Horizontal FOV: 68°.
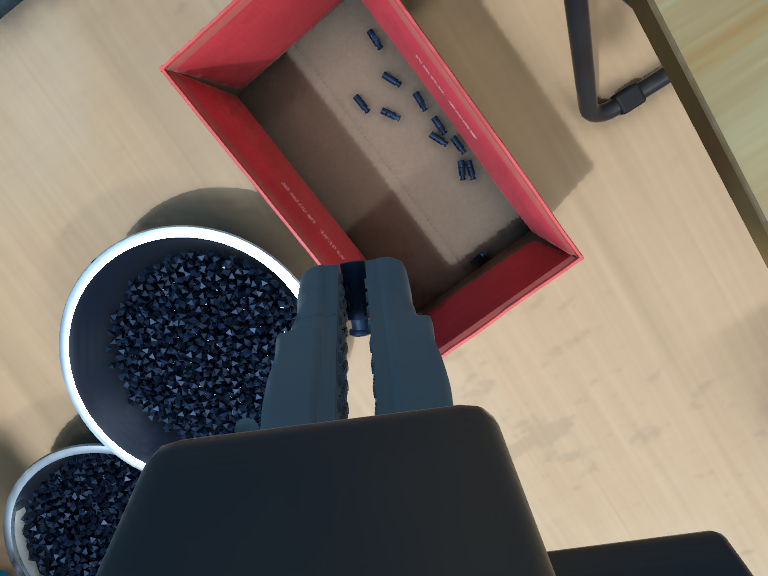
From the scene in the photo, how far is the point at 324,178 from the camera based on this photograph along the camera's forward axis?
0.649 m

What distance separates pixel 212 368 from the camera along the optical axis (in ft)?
2.180

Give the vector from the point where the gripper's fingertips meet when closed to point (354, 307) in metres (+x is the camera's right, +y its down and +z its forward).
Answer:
(0.000, 0.006, -0.003)

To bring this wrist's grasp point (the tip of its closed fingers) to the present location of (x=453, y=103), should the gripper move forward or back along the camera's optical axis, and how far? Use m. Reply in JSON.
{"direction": "forward", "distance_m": 0.320}

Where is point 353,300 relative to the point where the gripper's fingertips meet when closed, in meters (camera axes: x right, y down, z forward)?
(0.000, 0.004, -0.003)

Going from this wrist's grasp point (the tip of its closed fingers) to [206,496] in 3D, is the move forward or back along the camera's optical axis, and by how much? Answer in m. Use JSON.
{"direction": "back", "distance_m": 0.125}

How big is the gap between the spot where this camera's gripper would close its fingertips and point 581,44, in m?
0.436

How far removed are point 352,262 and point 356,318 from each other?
0.016 meters

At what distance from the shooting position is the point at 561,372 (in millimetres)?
691

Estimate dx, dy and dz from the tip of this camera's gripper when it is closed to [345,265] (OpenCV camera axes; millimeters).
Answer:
(-3, -6, -4)

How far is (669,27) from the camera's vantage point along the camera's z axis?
0.155 meters

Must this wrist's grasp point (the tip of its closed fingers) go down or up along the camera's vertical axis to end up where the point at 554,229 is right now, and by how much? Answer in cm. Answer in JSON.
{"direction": "up", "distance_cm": 4.8}

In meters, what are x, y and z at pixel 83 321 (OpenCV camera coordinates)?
(-0.331, 0.037, 0.622)

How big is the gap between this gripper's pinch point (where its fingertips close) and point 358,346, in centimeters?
53.3

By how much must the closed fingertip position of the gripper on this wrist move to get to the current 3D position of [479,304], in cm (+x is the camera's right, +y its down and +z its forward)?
(9.7, 1.6, 35.6)

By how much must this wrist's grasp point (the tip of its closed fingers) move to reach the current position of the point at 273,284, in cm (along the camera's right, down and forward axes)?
(-11.6, -0.4, 46.6)

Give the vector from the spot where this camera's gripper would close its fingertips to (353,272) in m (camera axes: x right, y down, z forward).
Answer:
(0.000, -0.004, -0.004)

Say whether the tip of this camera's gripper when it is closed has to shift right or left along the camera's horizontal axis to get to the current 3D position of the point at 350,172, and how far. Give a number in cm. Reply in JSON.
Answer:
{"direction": "left", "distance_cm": 3.0}
